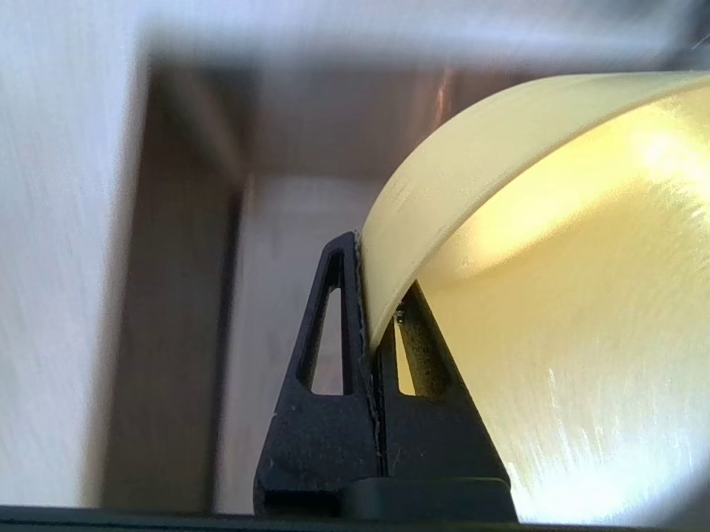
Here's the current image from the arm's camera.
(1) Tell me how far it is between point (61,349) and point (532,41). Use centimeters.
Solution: 26.7 centimetres
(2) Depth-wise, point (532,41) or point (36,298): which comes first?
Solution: point (36,298)
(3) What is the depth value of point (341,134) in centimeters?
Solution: 33.5 centimetres
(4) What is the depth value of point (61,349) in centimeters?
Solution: 20.5 centimetres
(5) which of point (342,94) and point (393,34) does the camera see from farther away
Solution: point (342,94)
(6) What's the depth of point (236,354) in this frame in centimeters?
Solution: 41.8 centimetres
